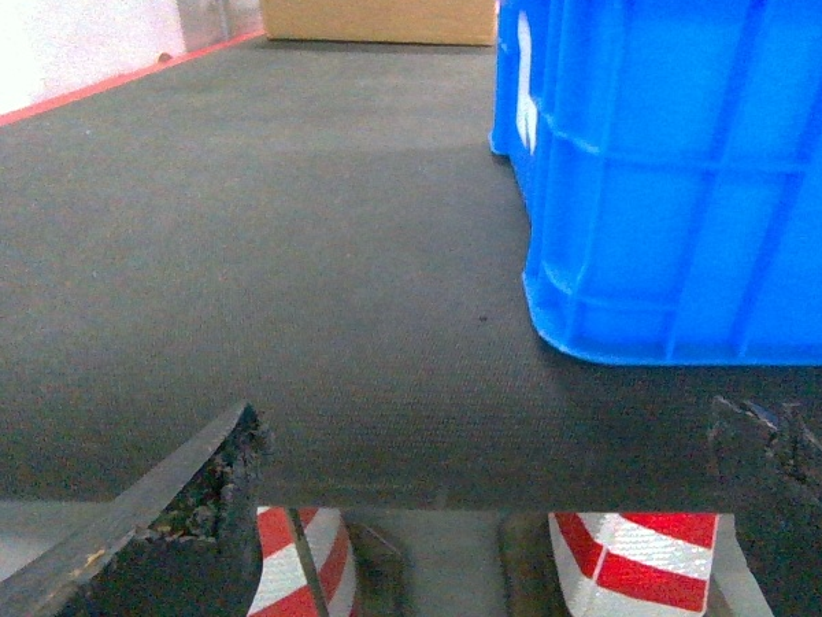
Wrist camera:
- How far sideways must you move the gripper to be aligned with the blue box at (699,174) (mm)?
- Right: 77 millimeters
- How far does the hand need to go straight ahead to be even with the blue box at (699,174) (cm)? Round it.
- ~11 centimeters
